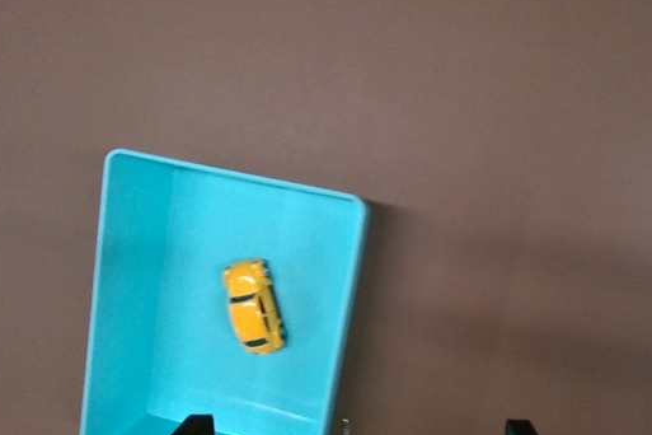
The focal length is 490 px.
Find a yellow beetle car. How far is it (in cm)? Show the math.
Position in the image: (253, 307)
Endpoints: (240, 261), (264, 353)
Size in the image = sqrt((264 - 240)^2 + (353 - 261)^2) = 95 px
True size ≈ 10.3 cm
Depth = focal length * true size / size in the image = 490 * 10.3 / 95 = 53.1 cm
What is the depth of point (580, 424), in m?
0.539
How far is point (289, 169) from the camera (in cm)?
53.1
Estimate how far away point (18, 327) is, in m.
0.592
